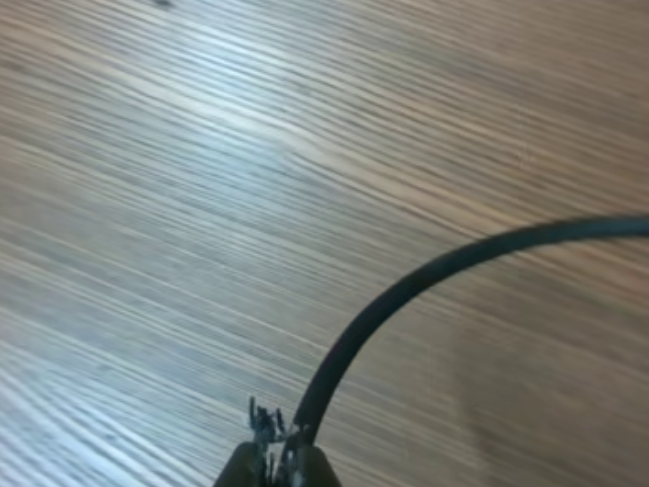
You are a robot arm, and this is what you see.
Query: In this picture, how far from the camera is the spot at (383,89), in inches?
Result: The depth is 8.2 in.
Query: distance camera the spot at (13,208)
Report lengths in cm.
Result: It's roughly 24.1 cm from the lens.
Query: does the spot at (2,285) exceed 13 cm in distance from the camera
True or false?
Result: true
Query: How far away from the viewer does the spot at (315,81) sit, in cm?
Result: 21.4 cm, roughly.
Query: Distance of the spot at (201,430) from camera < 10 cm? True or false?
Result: false
